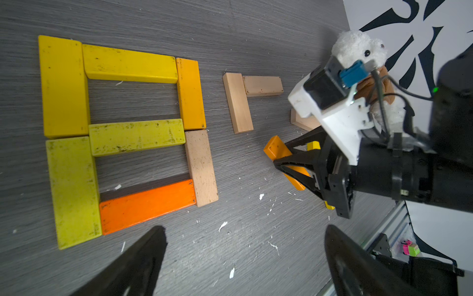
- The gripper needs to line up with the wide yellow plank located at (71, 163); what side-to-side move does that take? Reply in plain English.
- In the left-right direction, the wide yellow plank located at (71, 163) is displaced from the claw by 155 mm to the left.
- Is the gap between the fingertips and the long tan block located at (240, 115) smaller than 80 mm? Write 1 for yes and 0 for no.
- 0
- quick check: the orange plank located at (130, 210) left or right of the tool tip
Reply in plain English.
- Horizontally, the orange plank located at (130, 210) is offset from the gripper to the left.
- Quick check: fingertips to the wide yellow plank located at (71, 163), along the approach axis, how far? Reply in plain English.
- Only counting the approach direction, the wide yellow plank located at (71, 163) is forward of the fingertip plane by 64 mm.
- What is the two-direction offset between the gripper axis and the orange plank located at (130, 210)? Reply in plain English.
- The in-plane displacement from the gripper axis to the orange plank located at (130, 210) amounts to 112 mm to the left and 45 mm down.
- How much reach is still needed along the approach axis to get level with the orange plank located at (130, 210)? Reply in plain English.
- The fingertips would draw even with the orange plank located at (130, 210) after a forward move of 58 mm.
